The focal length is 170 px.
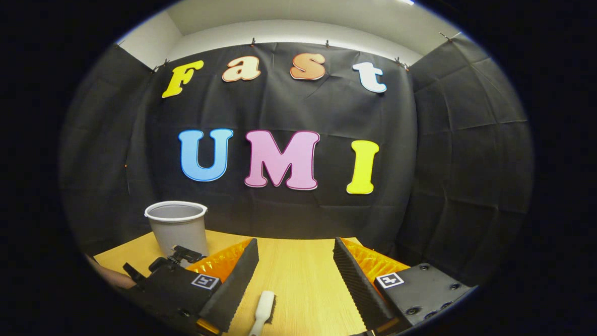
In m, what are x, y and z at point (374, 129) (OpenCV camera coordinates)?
(0.394, -0.225, 0.747)

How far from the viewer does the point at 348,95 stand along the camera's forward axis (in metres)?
0.722

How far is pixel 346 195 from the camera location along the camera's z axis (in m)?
0.763

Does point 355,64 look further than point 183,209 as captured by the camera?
Yes

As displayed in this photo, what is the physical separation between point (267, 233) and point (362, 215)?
1.687ft

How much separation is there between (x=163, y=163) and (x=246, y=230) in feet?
2.120

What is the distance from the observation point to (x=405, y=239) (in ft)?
2.391

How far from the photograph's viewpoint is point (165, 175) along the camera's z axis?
691mm

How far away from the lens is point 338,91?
0.722 m

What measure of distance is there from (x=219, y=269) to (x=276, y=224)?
72.0 centimetres

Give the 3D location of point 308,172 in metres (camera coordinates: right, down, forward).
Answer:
(0.044, 0.024, 0.737)

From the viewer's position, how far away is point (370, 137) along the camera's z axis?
0.748 meters

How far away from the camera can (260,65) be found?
684mm

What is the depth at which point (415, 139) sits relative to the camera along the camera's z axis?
28.78 inches

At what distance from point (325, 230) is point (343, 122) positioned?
0.623 meters

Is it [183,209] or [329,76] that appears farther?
[329,76]
